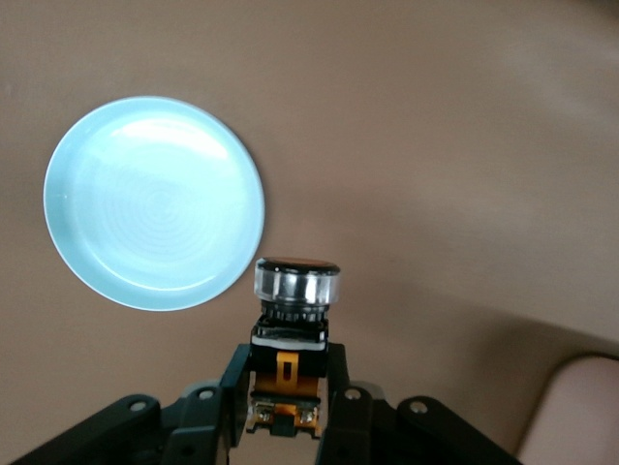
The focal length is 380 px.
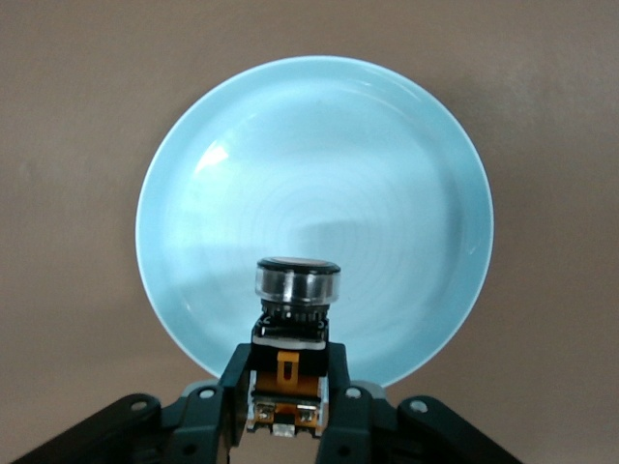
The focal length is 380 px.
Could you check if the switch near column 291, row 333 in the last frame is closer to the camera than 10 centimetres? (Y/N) N
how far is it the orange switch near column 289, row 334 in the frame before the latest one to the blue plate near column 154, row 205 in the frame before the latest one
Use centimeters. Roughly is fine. 25
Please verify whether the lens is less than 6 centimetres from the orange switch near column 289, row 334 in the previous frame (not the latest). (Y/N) N
